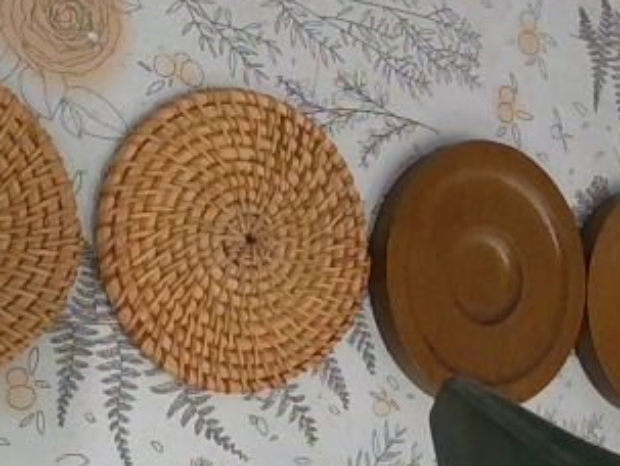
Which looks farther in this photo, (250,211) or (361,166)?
(361,166)

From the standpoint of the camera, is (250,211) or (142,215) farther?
(250,211)

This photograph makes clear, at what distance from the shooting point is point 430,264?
32.0cm

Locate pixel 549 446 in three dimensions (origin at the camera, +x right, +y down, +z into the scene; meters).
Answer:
(0.031, 0.028, 0.108)

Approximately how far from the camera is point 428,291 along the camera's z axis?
317 mm

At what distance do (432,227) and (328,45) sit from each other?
0.267 ft

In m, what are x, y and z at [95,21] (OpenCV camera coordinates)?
(-0.072, -0.070, 0.263)

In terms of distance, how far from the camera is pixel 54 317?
24.3 centimetres

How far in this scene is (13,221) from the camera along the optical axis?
0.771 feet

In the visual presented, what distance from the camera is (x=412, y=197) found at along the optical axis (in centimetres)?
31.5

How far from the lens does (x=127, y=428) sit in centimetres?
25.3

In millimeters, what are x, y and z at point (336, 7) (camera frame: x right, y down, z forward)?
(9, -87, 318)

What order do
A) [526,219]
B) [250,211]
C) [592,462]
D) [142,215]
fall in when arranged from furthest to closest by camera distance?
1. [526,219]
2. [250,211]
3. [142,215]
4. [592,462]

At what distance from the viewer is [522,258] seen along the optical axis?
0.35 m

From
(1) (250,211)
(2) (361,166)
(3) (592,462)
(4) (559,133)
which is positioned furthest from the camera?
(4) (559,133)

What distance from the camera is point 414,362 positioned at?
1.008 ft

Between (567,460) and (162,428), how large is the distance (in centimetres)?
18.1

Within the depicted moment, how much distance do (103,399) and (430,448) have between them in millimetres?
139

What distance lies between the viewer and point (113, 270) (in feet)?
0.82

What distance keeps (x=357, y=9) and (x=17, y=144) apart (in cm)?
15.0

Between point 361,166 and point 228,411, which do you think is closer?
point 228,411
